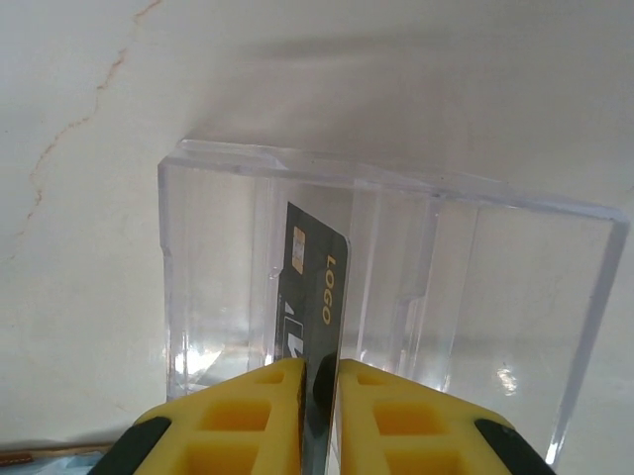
Operator: So how much further back is the surface at (x=612, y=321) than the dark card seen at (x=317, y=282), then, in inches?
Robot: I'd say 1.7 in.
Operator: Answer this for the image: the surface at (x=621, y=157) closer to the camera than the surface at (x=72, y=189)?
Robot: Yes.
Operator: Now find how far the dark card seen at (x=317, y=282) is from the surface at (x=612, y=321). Use inches.
Robot: The distance is about 4.5 in.
